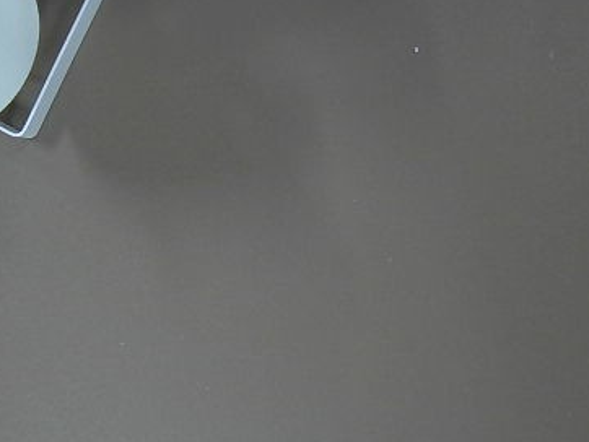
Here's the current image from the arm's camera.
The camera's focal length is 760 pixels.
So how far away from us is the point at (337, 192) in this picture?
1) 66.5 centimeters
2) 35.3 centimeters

2

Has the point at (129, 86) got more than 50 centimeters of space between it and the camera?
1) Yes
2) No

2

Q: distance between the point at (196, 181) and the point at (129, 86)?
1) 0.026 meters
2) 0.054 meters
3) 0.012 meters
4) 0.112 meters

2

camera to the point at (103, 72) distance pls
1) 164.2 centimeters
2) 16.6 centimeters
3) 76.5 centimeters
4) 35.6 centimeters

4

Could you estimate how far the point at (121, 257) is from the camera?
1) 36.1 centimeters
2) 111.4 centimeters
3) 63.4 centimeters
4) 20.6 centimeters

1

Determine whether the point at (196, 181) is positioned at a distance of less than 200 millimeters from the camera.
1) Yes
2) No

2

